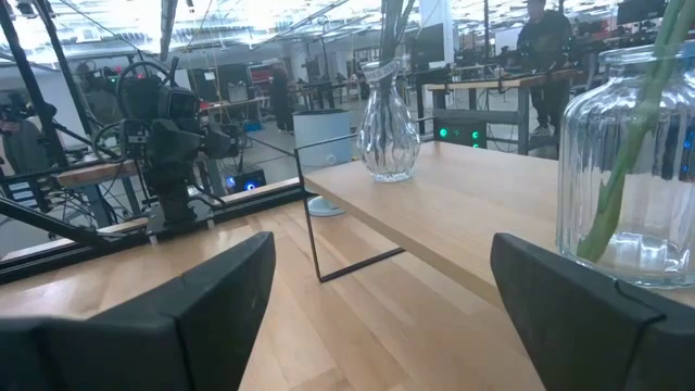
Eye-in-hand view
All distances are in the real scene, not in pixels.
Going straight from point (x=257, y=223) to point (x=429, y=247) covers 0.535m.
Between point (x=8, y=108) and point (x=596, y=93), the nearer to the camera turns out to be point (x=596, y=93).
Point (x=363, y=199) sits 0.297m from the camera.
Measured in 3D, the distance from point (x=442, y=311) to point (x=363, y=199) is 0.167m.
Measured from the camera, point (x=257, y=223) is 0.689m away.
